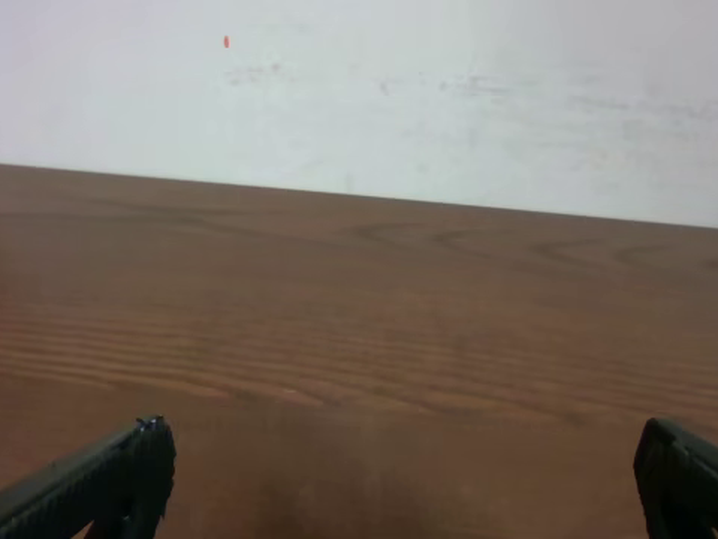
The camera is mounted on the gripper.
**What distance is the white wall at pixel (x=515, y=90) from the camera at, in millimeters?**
Maybe 540 mm.

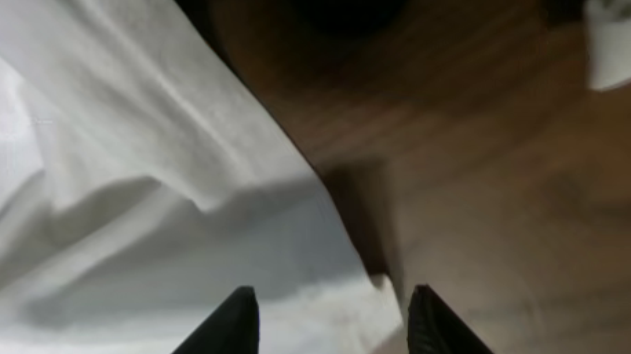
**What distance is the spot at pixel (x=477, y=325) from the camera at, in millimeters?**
Maybe 170 mm.

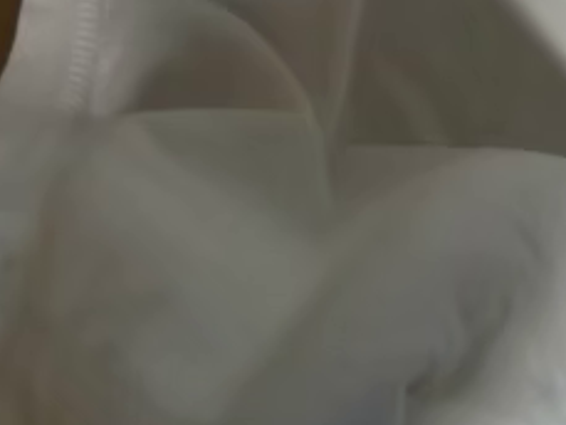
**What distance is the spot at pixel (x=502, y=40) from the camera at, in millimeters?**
Maybe 227 mm.

